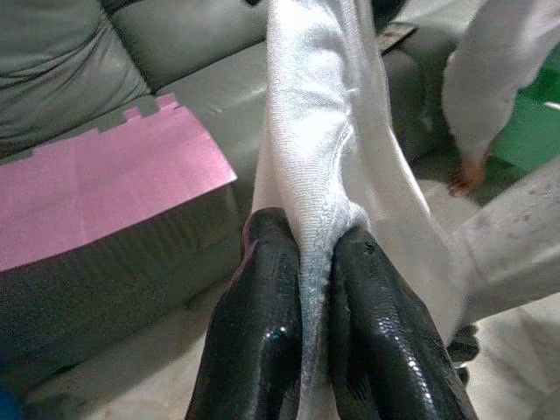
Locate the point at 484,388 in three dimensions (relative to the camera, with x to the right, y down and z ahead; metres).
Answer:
(0.435, 0.386, 0.753)

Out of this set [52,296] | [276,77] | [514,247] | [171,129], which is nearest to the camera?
[276,77]

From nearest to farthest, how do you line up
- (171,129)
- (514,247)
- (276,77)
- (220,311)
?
(220,311)
(276,77)
(514,247)
(171,129)

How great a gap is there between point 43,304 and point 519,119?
117.2 centimetres

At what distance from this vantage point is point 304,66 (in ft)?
0.333

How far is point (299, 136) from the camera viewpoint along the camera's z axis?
86 mm

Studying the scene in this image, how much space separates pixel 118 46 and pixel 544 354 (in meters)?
1.287

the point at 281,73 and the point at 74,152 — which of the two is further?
the point at 74,152

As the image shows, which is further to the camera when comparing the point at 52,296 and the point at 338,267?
the point at 52,296

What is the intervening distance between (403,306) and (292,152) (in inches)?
1.63

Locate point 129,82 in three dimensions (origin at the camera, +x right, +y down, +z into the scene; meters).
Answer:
(-0.417, -0.344, 0.970)

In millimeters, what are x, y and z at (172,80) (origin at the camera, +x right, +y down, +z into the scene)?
(-308, -362, 1008)

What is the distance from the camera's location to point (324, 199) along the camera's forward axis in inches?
2.99

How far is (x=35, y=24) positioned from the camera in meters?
0.836

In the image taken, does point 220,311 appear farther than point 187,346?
No

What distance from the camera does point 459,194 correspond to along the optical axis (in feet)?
3.463

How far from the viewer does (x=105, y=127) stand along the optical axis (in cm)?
86.8

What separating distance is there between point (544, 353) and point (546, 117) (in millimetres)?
569

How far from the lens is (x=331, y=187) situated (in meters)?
0.079

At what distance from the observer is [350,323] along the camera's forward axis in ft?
0.204

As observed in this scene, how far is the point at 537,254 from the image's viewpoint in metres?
0.337

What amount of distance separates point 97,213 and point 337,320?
2.157 feet

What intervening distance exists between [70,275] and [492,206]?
645 millimetres
